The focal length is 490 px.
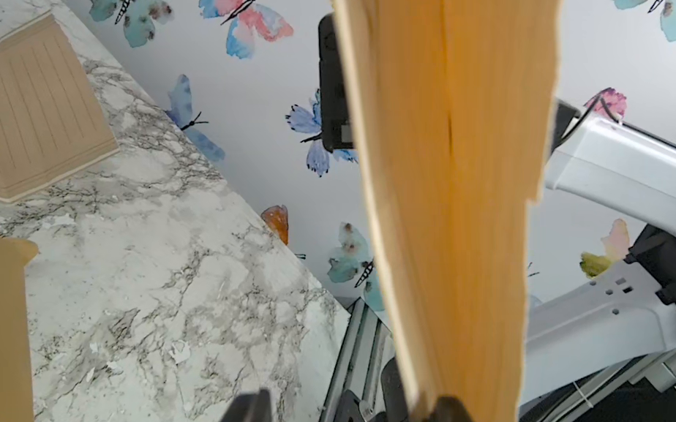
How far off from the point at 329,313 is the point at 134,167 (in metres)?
0.328

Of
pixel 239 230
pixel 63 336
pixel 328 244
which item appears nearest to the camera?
pixel 63 336

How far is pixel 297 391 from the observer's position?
0.570 metres

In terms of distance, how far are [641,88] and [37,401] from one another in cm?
74.2

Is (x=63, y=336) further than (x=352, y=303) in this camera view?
No

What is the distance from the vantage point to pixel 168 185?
2.067ft

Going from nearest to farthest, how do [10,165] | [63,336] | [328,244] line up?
[63,336]
[10,165]
[328,244]

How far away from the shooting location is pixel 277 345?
59.7 cm

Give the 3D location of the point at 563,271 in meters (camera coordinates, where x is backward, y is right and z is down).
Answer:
(-0.758, 0.340, 0.080)

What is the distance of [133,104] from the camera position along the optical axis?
2.244ft

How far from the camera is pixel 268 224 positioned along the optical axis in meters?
0.832

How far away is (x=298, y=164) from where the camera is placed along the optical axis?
2.593 feet

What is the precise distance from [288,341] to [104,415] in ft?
0.830

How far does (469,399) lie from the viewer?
0.339 ft

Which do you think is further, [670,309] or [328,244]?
[328,244]

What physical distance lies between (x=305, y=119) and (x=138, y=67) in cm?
29.8

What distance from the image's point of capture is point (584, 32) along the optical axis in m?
0.649

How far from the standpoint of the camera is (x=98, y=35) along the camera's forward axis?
0.799 meters

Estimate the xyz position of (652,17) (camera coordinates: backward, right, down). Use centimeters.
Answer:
(-62.6, 42.2, -24.3)

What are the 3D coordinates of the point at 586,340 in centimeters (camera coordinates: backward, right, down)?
(-42.6, 20.6, 9.7)

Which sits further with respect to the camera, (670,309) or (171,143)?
(171,143)

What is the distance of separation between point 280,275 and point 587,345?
15.50 inches

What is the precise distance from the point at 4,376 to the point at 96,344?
0.285ft
